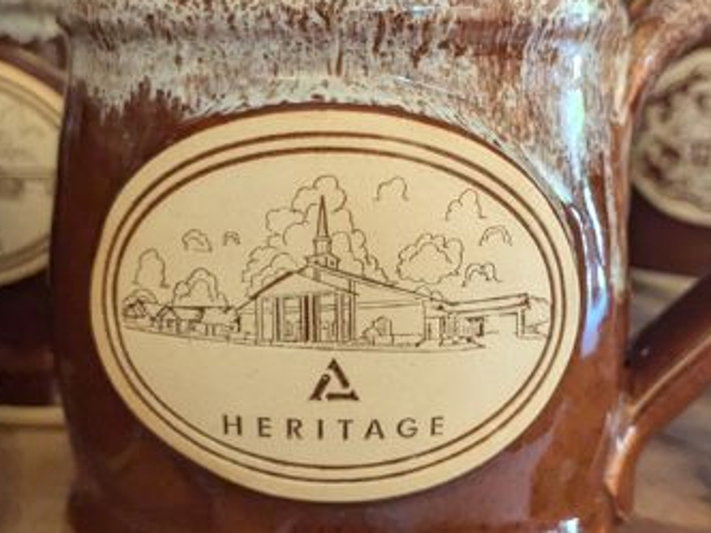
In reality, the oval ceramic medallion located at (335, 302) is 7.4 centimetres wide.
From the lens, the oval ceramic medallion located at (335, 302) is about 32.9 centimetres away.
